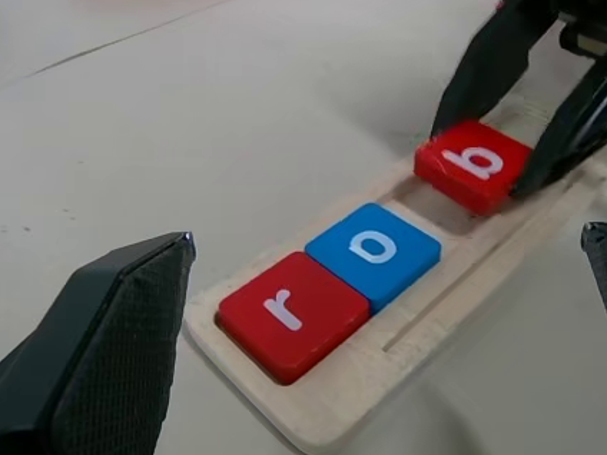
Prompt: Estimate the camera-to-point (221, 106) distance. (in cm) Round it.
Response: Approximately 26cm.

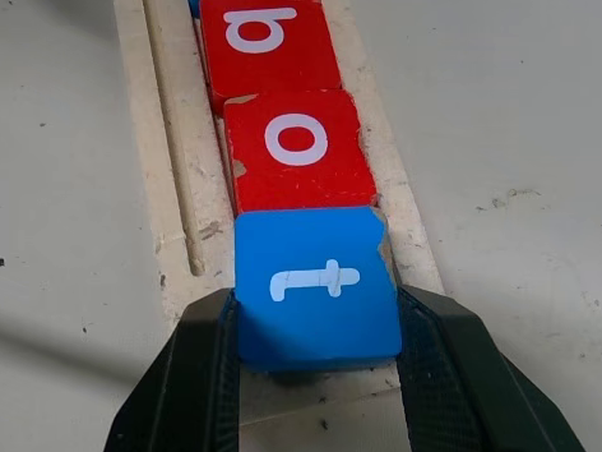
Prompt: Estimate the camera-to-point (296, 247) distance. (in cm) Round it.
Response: Approximately 9cm.

